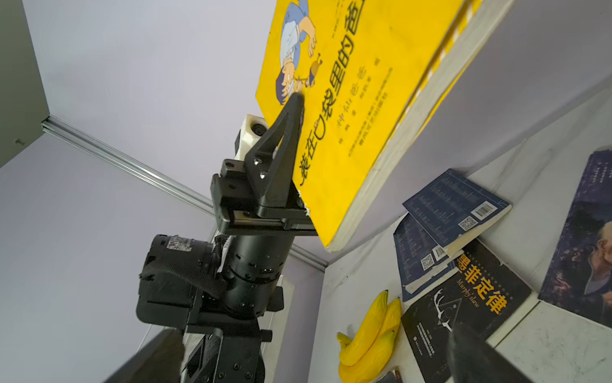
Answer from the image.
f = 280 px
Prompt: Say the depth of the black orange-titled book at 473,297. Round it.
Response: 44 cm.

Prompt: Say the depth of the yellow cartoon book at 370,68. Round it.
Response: 14 cm.

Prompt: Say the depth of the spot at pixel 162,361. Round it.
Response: 9 cm.

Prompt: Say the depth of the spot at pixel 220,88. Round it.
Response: 60 cm.

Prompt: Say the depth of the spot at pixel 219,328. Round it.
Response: 26 cm.

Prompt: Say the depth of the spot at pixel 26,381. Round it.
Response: 58 cm.

